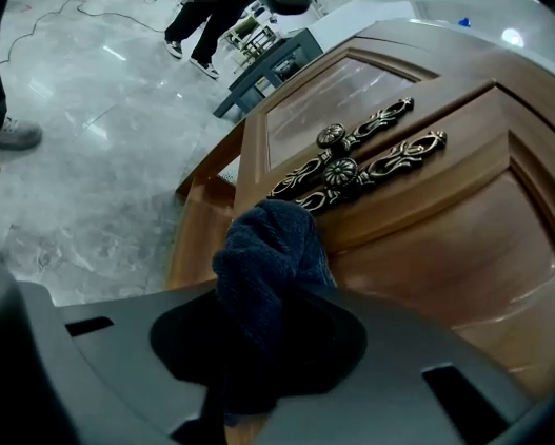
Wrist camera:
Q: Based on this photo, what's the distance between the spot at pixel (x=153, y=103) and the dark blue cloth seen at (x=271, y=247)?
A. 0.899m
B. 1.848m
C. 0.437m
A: A
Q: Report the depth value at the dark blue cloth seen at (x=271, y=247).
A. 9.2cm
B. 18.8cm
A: A
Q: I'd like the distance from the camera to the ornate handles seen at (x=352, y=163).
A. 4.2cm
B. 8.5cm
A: B
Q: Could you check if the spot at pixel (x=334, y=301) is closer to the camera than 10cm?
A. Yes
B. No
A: A
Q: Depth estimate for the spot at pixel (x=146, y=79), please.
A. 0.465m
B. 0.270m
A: A
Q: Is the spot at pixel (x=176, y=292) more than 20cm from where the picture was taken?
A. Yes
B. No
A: B
